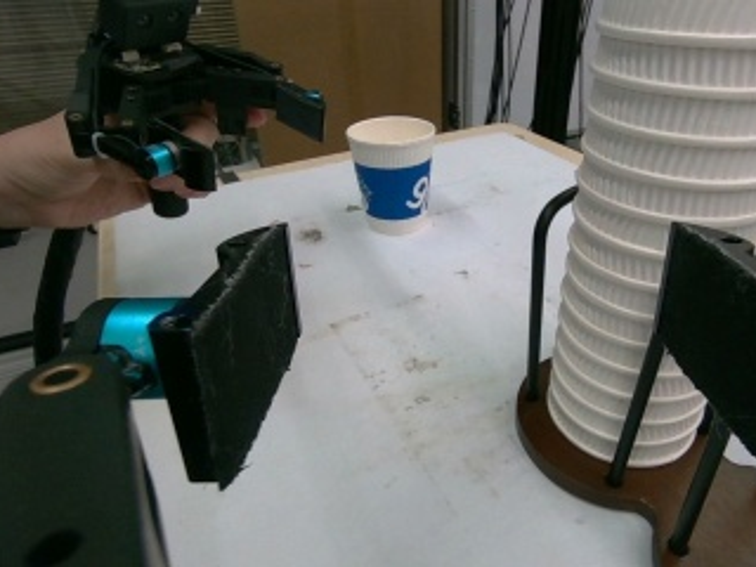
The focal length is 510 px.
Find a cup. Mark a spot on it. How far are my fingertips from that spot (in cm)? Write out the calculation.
Where the fingertips would meet: pixel (477, 322), depth: about 11.2 cm
Cup: pixel (379, 154), depth: about 43.3 cm
Ahead = object depth - fingertip depth = 43.3 - 11.2 = 32.1 cm
Right of the fingertips: about -5.7 cm
Down from the fingertips: about -11.8 cm
Straight-line distance = sqrt(ahead^2 + right^2 + down^2) = sqrt(32.1^2 + (-5.7)^2 + (-11.8)^2) = 34.7 cm
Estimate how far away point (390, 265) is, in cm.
43.7
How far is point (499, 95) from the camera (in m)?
1.420
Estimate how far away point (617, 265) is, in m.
0.202
